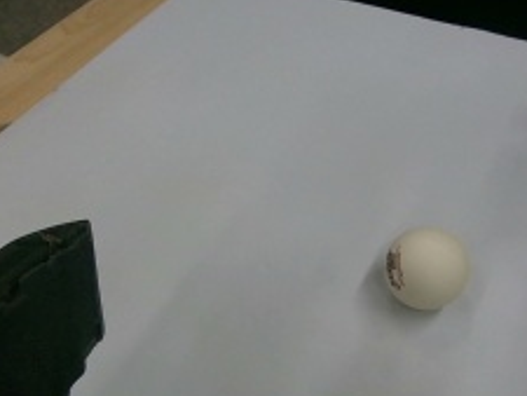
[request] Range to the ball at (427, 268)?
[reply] Approximately 23 centimetres
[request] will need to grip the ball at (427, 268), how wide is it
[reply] Approximately 4 centimetres
